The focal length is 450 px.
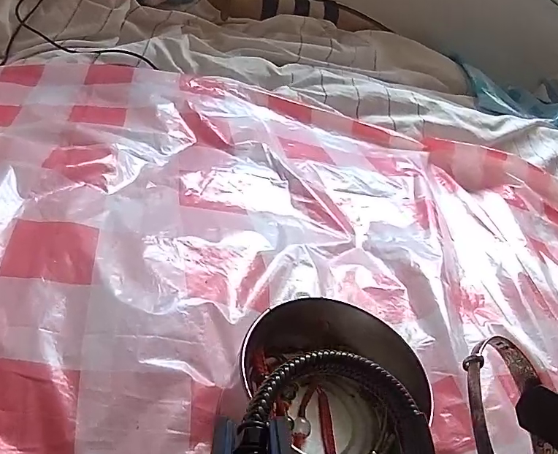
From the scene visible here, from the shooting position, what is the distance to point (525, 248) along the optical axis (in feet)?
1.597

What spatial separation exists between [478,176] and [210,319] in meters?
0.495

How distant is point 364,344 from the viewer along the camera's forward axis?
0.237 meters

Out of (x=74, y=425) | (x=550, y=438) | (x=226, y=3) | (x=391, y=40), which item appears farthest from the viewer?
(x=391, y=40)

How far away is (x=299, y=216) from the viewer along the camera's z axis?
38.7cm

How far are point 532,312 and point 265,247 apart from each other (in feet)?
0.822

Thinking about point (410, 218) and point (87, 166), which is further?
point (410, 218)

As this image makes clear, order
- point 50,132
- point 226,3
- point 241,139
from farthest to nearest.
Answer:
point 226,3 > point 241,139 > point 50,132

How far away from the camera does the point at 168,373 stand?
0.710 feet

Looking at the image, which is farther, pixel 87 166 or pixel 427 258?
pixel 427 258

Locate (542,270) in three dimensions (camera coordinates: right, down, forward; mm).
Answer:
(307, 36, 461)

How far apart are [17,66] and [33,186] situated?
0.312m

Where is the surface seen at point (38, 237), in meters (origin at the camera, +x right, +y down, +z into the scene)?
(-0.148, 0.002, 0.252)

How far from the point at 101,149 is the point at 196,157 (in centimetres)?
9.0

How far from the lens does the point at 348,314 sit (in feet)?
0.787

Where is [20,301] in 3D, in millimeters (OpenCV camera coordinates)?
(-138, 35, 212)

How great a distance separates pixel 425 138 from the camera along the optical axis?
0.631m

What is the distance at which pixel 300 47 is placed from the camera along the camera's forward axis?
0.776 m

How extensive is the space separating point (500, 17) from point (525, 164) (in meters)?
0.664

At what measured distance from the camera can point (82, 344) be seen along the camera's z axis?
209mm

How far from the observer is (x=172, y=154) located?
1.337ft

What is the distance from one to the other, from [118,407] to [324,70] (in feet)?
2.142

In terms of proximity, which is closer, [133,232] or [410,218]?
[133,232]
